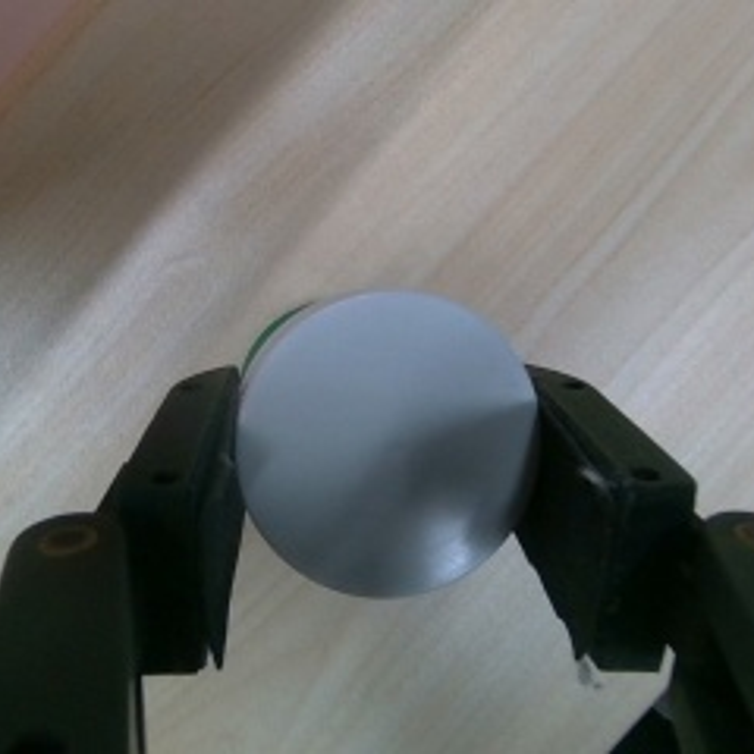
For the grey disc at (387, 413), the width is 1.4 inches.
Along the camera's viewing axis, the grey disc at (387, 413) is 3.2 inches out.
